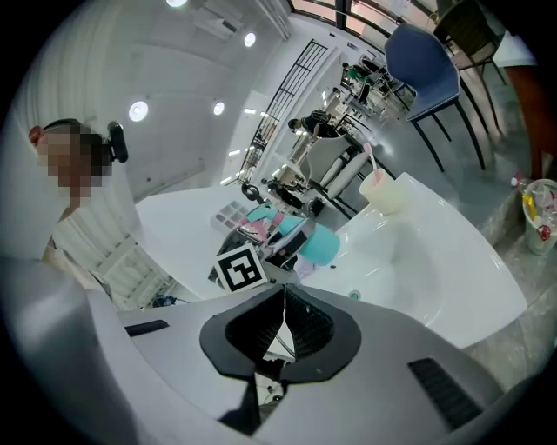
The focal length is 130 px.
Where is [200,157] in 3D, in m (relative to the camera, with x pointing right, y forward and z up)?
(-3.980, 5.323, 2.973)

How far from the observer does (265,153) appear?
5695 millimetres

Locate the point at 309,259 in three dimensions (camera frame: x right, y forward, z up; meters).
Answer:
(0.052, 0.264, -0.082)

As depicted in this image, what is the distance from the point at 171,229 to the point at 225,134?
549.7 centimetres

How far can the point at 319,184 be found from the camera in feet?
3.707

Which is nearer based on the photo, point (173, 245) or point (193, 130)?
point (173, 245)

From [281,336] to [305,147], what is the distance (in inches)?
285.55

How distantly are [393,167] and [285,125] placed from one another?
525.1cm

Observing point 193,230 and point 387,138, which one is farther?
point 193,230

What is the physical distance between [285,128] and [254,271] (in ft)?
20.803

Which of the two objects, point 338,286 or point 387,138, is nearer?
point 338,286

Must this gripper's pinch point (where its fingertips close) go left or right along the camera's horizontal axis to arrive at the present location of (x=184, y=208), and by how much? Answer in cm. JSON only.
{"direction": "left", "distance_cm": 232.2}

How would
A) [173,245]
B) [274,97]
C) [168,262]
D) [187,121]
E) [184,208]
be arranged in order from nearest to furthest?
[168,262] < [173,245] < [184,208] < [187,121] < [274,97]

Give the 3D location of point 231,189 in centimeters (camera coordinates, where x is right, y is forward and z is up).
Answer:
(-164.2, 392.8, 95.0)

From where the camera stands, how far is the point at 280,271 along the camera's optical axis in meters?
0.201

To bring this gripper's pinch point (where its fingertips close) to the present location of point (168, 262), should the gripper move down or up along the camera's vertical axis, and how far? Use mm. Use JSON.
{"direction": "down", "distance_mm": 533}

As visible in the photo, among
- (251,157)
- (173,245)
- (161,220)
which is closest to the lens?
(173,245)

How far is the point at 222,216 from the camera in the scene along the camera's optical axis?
3.011m

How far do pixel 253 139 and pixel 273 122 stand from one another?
4.188ft

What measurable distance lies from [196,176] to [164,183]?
161.4 centimetres

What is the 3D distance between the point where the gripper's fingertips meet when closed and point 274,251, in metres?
0.102

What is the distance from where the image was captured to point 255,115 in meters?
5.274

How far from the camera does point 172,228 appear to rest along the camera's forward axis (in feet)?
7.070

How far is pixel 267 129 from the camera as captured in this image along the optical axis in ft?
17.922

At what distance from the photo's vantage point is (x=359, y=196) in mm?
1510

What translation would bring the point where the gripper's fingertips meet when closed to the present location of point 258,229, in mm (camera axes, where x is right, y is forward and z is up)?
(-42, 145, 34)

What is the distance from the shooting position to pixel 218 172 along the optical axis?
257.61 inches
